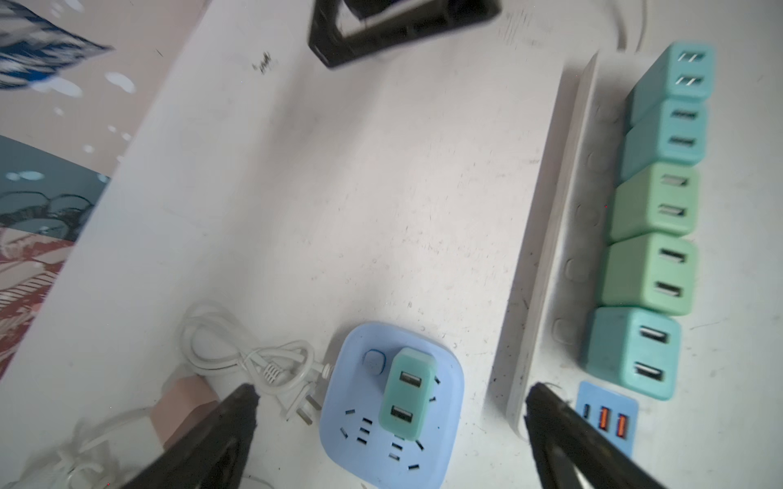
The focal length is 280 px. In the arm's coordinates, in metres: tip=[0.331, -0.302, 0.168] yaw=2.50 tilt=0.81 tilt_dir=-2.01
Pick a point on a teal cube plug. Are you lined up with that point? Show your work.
Teal cube plug: pixel (414, 367)
Where the gripper would land, going straight down: (413, 371)
Error right in the image ≈ 0.001 m
Error up in the image ≈ 0.002 m
Image right, in the arm's axes = (cos(yaw), sin(yaw)) = (cos(2.50), sin(2.50)) = (-0.801, 0.598)
Image up, in the arm's axes = (-sin(yaw), cos(yaw)) = (-0.598, -0.801)
Move = error right · image right + error up · image up = 0.001 · (-0.801, 0.598) + 0.002 · (-0.598, -0.801) = (-0.002, -0.001) m
New position = tip + move = (0.331, -0.302) + (-0.002, -0.001) = (0.329, -0.303) m
Distance to move = √((-0.002)² + (-0.001)²) = 0.002 m
Lined up (within 0.02 m)? 0.002 < 0.02, so yes
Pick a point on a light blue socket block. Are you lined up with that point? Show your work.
Light blue socket block: pixel (373, 343)
Where the gripper would land, going straight down: (413, 371)
Error right in the image ≈ -0.037 m
Error up in the image ≈ 0.014 m
Image right, in the arm's axes = (cos(yaw), sin(yaw)) = (cos(2.50), sin(2.50)) = (-0.801, 0.598)
Image up, in the arm's axes = (-sin(yaw), cos(yaw)) = (-0.598, -0.801)
Move = error right · image right + error up · image up = -0.037 · (-0.801, 0.598) + 0.014 · (-0.598, -0.801) = (0.021, -0.033) m
New position = tip + move = (0.331, -0.302) + (0.021, -0.033) = (0.352, -0.335) m
Distance to move = √(0.021² + (-0.033)²) = 0.039 m
Lined up (within 0.02 m)? 0.039 ≥ 0.02, so no
